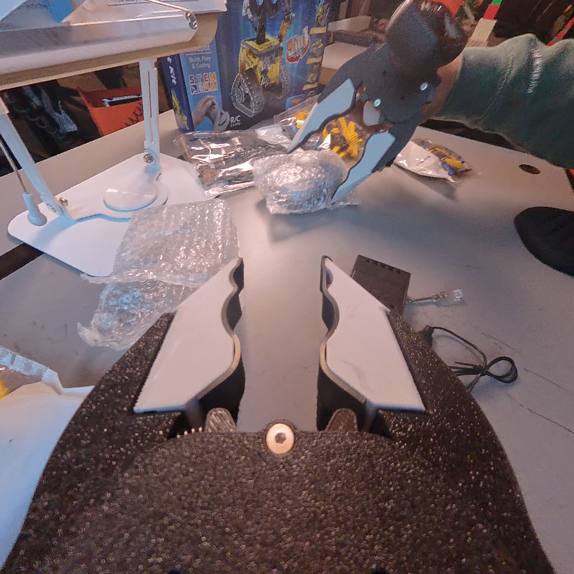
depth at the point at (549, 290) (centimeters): 28
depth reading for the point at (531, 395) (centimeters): 20
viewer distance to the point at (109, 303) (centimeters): 19
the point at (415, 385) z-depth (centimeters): 7
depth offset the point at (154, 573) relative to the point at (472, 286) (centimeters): -24
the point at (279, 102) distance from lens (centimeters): 50
